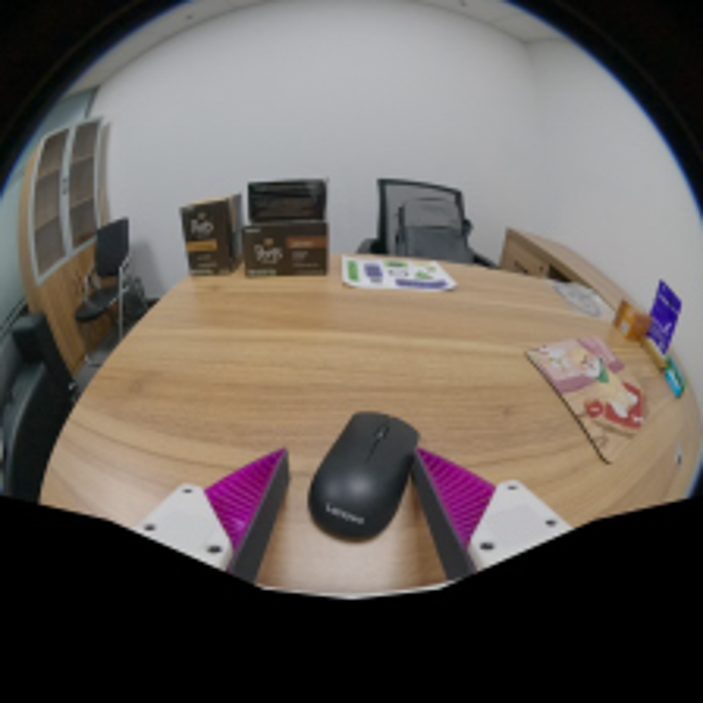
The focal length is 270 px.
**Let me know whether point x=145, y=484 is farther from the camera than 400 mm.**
no

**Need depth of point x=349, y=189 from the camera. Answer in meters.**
~1.378 m

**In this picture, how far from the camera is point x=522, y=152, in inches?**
~43.7 in

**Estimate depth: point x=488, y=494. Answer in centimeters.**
~9.6 cm

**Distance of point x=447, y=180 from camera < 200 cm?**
yes

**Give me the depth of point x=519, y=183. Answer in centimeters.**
~125.1 cm

